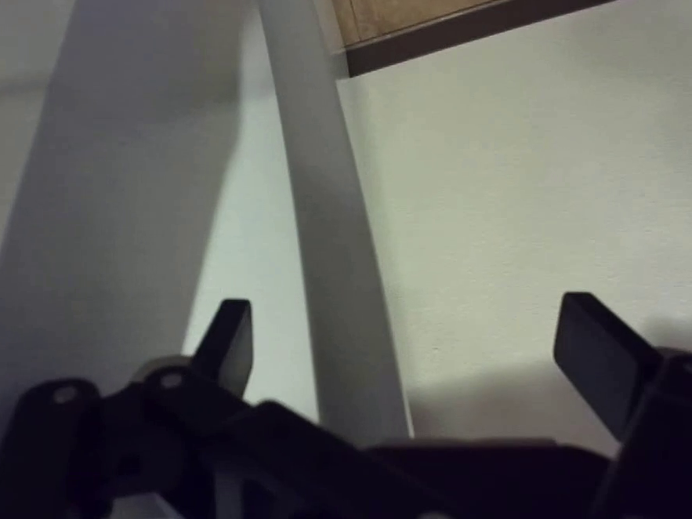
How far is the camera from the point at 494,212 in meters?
1.039

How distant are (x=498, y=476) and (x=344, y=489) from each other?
28mm

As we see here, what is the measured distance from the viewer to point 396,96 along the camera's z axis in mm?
1240

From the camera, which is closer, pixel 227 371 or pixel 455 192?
pixel 227 371

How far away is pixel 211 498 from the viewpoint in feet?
0.357

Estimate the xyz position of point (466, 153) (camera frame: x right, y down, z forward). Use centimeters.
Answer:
(22.8, -20.3, 112.2)

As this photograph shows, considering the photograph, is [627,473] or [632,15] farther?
[632,15]

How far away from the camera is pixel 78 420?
0.096 meters

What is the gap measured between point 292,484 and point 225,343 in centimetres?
5.1

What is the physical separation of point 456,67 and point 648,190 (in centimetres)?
46.9

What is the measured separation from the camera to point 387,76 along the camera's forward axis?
1283 mm

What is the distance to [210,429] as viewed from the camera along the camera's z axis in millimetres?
100

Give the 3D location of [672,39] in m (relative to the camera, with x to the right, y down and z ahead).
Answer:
(0.627, -0.425, 1.168)

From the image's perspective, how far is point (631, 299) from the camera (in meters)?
0.912

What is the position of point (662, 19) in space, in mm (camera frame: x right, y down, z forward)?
(626, -477, 1202)

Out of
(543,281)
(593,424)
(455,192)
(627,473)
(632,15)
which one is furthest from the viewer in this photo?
(632,15)

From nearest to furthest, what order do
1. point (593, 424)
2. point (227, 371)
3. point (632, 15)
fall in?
point (227, 371)
point (593, 424)
point (632, 15)

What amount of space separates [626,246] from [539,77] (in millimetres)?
419

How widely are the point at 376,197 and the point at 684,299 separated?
51.9 centimetres

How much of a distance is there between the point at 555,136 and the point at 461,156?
0.171 metres

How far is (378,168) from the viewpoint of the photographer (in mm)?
1141

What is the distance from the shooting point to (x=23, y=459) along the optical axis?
0.086 meters

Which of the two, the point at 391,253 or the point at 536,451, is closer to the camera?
the point at 536,451
